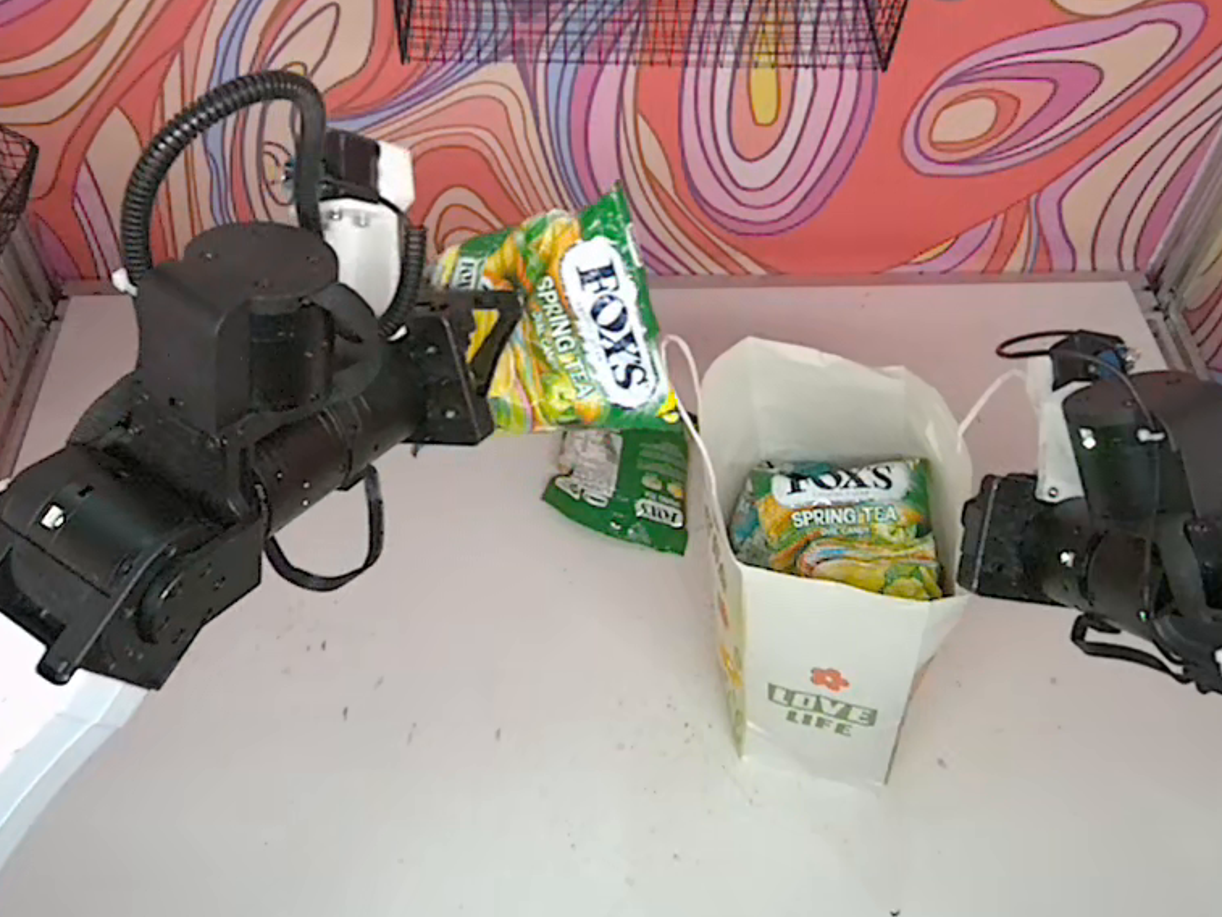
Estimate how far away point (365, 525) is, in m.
0.549
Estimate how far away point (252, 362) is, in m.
0.433
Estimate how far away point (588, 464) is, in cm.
103.6
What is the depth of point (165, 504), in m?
0.442
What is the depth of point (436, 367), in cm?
53.2
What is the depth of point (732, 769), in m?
0.907
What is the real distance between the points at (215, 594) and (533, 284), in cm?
25.3
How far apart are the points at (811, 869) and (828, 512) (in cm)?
26.9
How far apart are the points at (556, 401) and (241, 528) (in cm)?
21.9
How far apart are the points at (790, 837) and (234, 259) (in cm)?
64.4
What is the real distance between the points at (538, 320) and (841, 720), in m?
0.376
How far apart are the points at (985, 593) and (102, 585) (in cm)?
44.5
